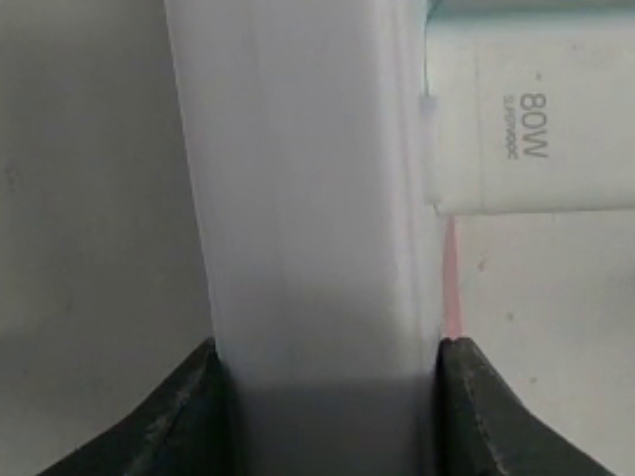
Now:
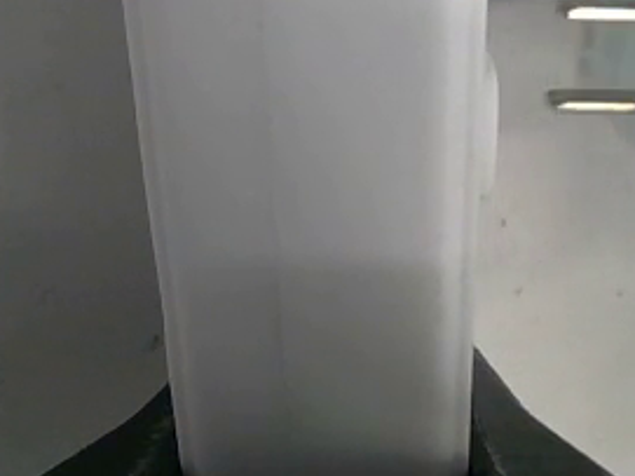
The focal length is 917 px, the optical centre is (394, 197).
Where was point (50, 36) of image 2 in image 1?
[97, 183]
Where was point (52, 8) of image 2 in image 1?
[98, 162]
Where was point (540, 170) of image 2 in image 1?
[545, 268]
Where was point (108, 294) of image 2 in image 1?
[150, 383]
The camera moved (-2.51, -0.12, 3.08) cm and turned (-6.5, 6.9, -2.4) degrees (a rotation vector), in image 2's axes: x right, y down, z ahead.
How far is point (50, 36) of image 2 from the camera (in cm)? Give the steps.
In image 1: (97, 183)
Lens distortion: small
Corrected for the turn = (97, 183) rotated by (6.5, -6.9, 2.4) degrees = (-31, 59)
Parallax in x = -31 - 50 = -81 px
Pixels from centre = -31 - 394 = -425 px
Depth = (focal length * move right - pixels from centre * move ahead) / parallax = (917 * (-2.51) - (-425) * 3.08) / (-81) = (-2301.67 - (-1309)) / (-81) = -992.67 / (-81) = 12.3 cm
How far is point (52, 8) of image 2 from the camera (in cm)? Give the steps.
In image 1: (98, 162)
Lens distortion: small
Corrected for the turn = (98, 162) rotated by (6.5, -6.9, 2.4) degrees = (-30, 37)
Parallax in x = -30 - 52 = -82 px
Pixels from centre = -30 - 394 = -424 px
Depth = (focal length * move right - pixels from centre * move ahead) / parallax = (917 * (-2.51) - (-424) * 3.08) / (-82) = (-2301.67 - (-1305.92)) / (-82) = -995.75 / (-82) = 12.1 cm
